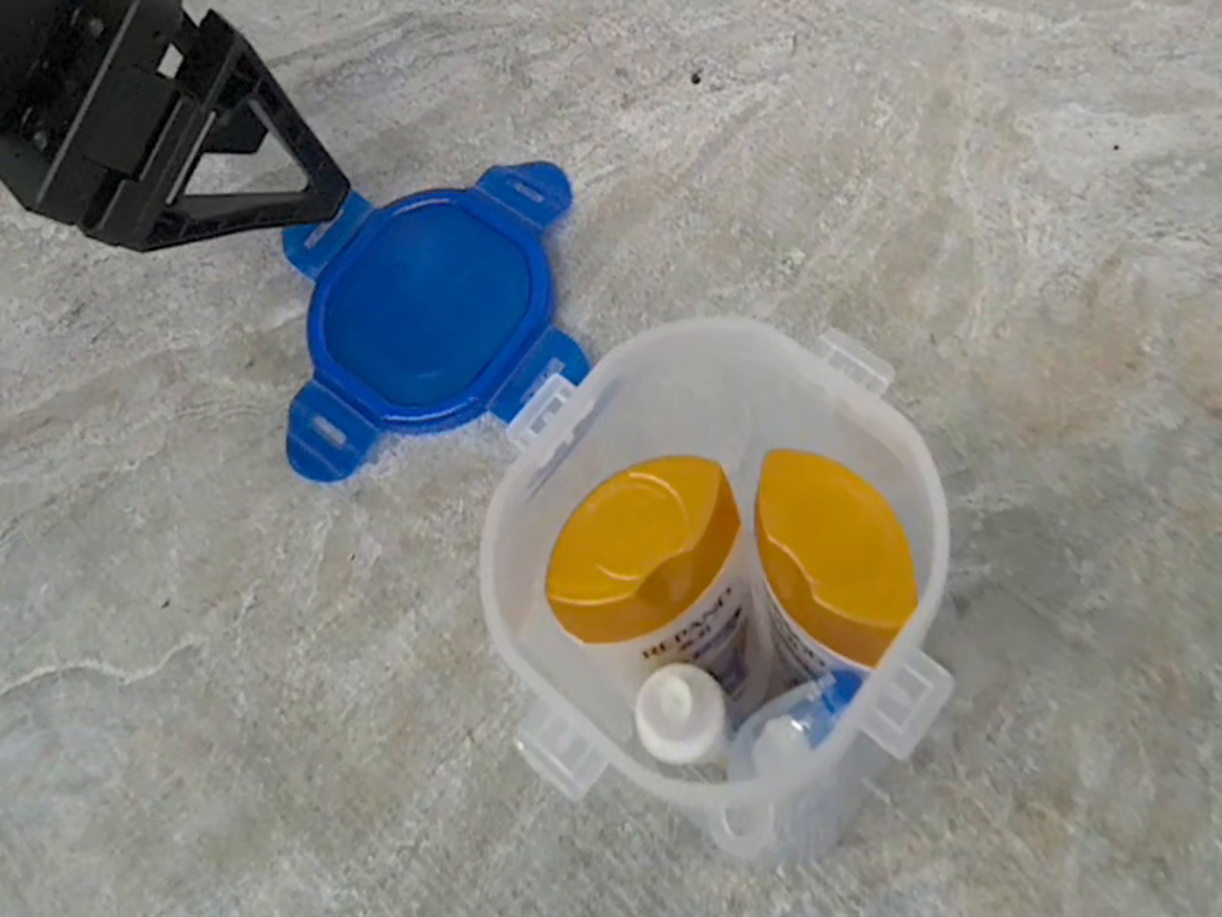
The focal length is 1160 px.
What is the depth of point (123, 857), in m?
0.333
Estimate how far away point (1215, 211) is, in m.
0.380
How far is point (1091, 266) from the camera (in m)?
0.377
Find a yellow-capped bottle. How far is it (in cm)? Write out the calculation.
Position in the image: (655, 579)
Endpoints: (570, 513), (758, 605)
Size in pixels = √((758 − 570)² + (605 − 513)²) = 209 px
Physical size ≈ 4.3 cm
Distance from the camera = focal length × physical size ÷ size in pixels = 1160 × 4.3 ÷ 209 = 23.9 cm
